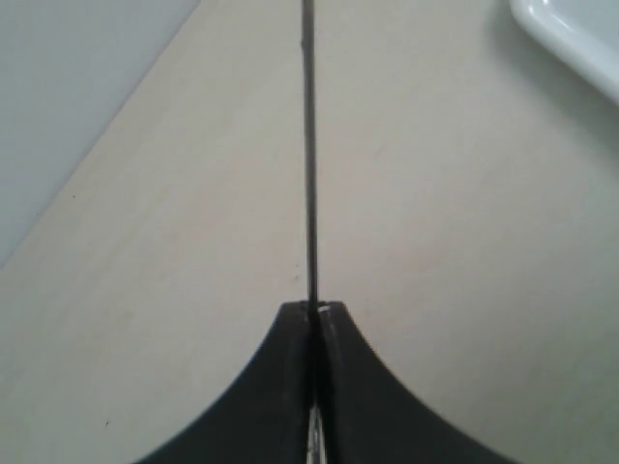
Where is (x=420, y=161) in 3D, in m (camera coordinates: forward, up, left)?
(0.257, 0.026, -0.060)

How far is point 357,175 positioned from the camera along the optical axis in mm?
274

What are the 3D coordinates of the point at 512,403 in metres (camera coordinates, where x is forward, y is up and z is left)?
(0.211, -0.084, -0.089)

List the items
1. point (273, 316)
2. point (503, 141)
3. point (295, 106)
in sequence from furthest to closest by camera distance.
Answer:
1. point (295, 106)
2. point (273, 316)
3. point (503, 141)

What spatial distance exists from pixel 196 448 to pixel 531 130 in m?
0.221

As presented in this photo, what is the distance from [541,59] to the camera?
0.237 meters

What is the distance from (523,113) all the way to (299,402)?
0.685 ft

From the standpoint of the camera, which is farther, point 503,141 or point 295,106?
point 295,106

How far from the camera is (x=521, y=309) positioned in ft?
0.712

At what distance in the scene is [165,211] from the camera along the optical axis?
34.5 centimetres

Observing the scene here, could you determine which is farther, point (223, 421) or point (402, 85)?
point (402, 85)

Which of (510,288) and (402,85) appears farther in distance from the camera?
(402,85)

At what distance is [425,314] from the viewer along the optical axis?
23.7 cm

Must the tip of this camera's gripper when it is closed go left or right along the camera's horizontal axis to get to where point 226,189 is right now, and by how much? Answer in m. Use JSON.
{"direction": "left", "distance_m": 0.056}

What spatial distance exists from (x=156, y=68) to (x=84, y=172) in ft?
0.350

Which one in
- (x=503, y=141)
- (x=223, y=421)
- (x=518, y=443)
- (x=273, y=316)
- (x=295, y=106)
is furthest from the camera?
(x=295, y=106)

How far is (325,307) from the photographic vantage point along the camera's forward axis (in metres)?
0.112

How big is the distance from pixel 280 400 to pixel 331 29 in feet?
0.901

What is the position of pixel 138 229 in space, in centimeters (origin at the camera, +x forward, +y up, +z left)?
(35.4, -1.4, 12.5)

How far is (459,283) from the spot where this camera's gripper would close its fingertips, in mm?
134

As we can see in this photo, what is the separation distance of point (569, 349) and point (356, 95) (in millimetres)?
173

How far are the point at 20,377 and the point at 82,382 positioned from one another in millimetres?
74

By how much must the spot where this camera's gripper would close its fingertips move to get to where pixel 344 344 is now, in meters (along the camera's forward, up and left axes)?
(-0.027, 0.006, -0.005)

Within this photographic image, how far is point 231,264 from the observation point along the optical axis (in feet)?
0.998

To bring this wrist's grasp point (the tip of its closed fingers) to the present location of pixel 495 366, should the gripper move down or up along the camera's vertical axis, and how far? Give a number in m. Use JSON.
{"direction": "down", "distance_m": 0.039}

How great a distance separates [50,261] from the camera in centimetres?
39.7

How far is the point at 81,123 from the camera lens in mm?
387
